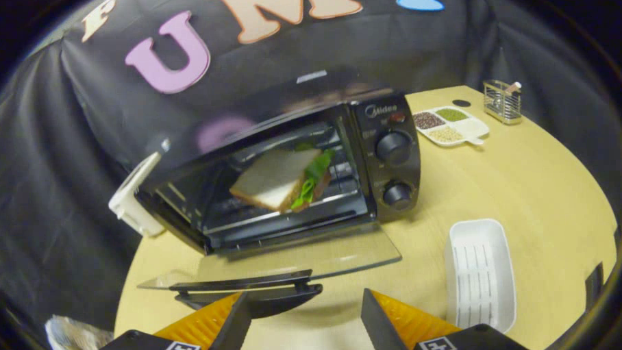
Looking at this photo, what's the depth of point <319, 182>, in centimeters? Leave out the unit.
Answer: 27.8
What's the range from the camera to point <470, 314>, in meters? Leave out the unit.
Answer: 0.145
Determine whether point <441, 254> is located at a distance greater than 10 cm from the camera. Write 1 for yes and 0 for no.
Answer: 1
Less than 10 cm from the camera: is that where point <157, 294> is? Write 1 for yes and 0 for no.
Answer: 0
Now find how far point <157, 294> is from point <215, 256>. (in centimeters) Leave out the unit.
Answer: 20.0
